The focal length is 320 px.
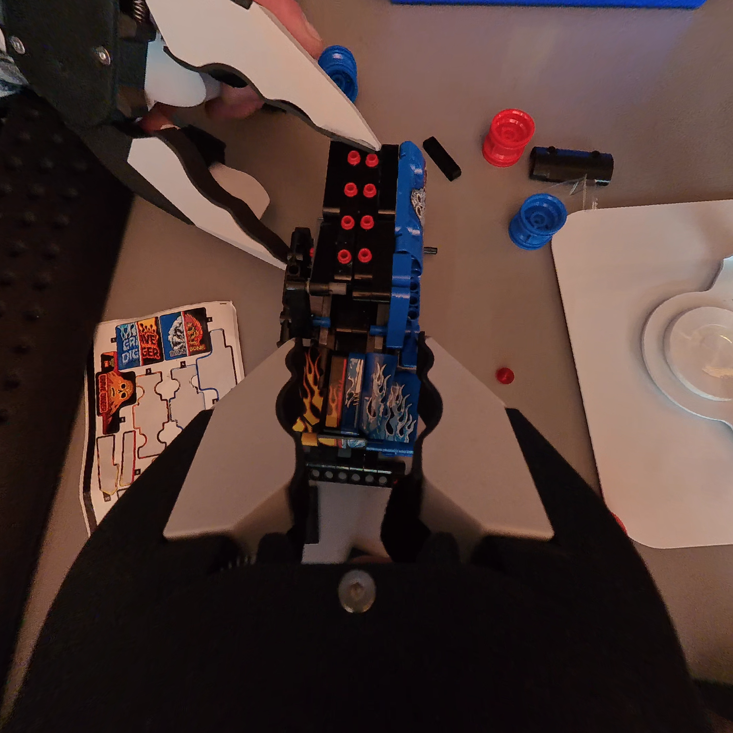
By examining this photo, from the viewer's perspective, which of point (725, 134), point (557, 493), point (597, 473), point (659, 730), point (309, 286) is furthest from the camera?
point (725, 134)

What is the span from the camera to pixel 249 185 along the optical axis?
20.2 centimetres

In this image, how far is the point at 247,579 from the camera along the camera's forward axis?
50 mm

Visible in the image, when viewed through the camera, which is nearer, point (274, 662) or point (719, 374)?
point (274, 662)

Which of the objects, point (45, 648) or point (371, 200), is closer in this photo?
point (45, 648)

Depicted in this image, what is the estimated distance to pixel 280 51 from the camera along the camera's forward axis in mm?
124

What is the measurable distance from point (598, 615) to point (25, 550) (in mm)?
279

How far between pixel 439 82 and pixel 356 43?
3.17 inches

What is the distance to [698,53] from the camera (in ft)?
0.895

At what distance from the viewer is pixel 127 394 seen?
0.211 metres

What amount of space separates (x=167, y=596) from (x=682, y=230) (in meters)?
0.344

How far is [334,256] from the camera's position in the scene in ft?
0.445

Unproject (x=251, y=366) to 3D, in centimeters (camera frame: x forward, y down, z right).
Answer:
(21.6, 0.0, -7.9)

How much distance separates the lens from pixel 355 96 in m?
0.255

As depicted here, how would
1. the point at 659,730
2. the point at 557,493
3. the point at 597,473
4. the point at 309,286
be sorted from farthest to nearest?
1. the point at 597,473
2. the point at 309,286
3. the point at 557,493
4. the point at 659,730

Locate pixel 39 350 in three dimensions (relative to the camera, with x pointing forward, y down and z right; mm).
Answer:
(196, -10, -204)

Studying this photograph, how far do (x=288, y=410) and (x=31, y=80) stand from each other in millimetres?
198

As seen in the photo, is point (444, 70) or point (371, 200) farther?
point (444, 70)

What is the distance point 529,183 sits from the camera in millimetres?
247

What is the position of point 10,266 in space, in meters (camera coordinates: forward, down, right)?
(0.207, -0.065, -0.234)

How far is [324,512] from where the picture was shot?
0.197 metres

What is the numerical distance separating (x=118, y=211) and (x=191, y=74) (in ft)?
0.406

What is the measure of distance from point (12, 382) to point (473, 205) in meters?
0.328
